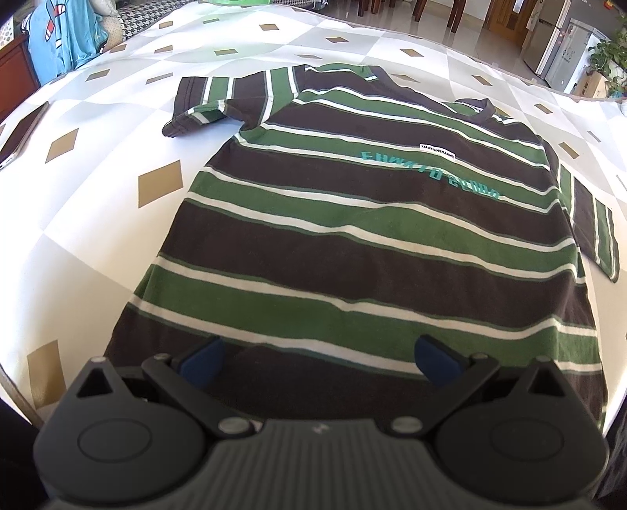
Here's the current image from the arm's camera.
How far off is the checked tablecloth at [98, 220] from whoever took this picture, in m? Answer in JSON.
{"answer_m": 0.193}
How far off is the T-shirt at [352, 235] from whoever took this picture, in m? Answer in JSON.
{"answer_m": 0.194}
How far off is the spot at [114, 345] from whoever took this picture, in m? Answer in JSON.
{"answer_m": 0.151}
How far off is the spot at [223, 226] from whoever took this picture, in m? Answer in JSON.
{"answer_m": 0.194}
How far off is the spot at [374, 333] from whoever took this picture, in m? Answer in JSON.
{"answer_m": 0.162}
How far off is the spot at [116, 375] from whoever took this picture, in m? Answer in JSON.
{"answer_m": 0.071}
